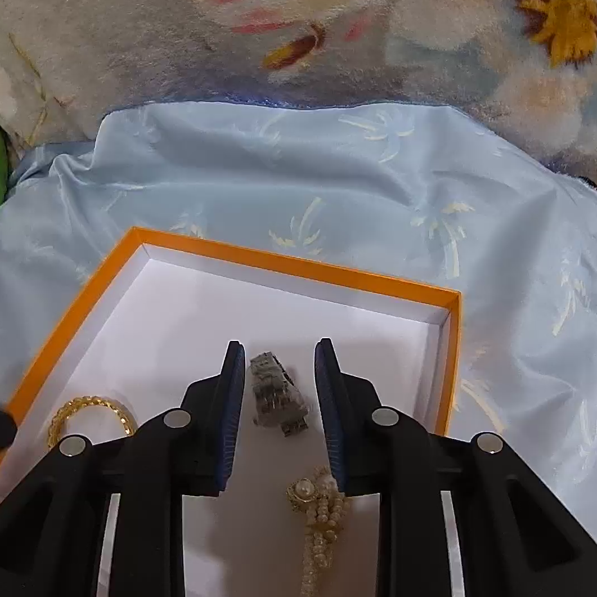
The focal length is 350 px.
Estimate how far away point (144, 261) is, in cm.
23.3
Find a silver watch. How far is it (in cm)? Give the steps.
Location: (278, 393)
Opposite edges: (254, 396), (300, 392)
Apparent size = sqrt((300 - 254)^2 + (396 - 392)^2) = 46 px
Physical size: about 2.2 cm
Depth = focal length * physical size / apparent size = 350 * 2.2 / 46 = 16.7 cm
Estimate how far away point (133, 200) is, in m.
0.28
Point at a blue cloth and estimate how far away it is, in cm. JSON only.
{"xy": [558, 339], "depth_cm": 14.3}
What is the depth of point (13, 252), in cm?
26.5
